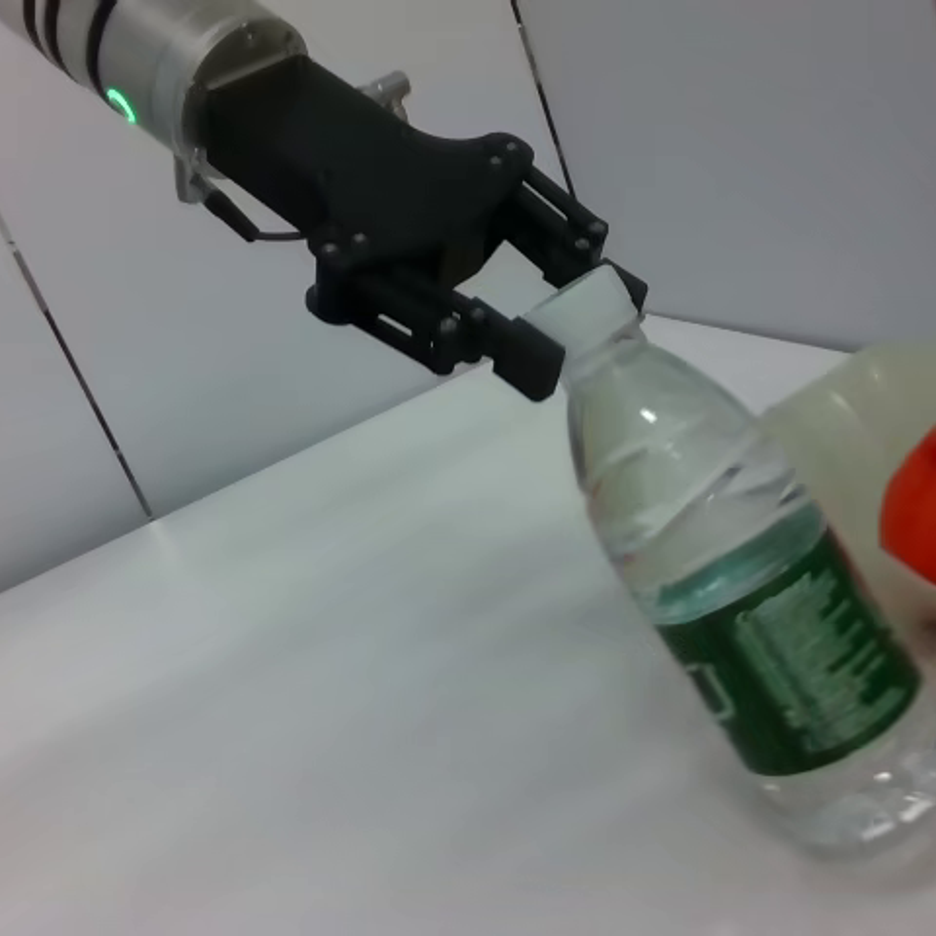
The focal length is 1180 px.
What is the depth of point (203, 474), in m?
0.89
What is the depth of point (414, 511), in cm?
72.0
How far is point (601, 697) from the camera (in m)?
0.48
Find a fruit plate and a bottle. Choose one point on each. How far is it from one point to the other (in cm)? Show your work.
Fruit plate: at (851, 428), depth ≈ 53.1 cm
Bottle: at (720, 545), depth ≈ 32.4 cm
Difference in the image plane ≈ 11.2 cm
Depth difference = 53.1 − 32.4 = 20.7 cm
Straight-line distance = √(difference in the image plane² + depth difference²) = √(11.2² + 20.7²) = 23.5 cm
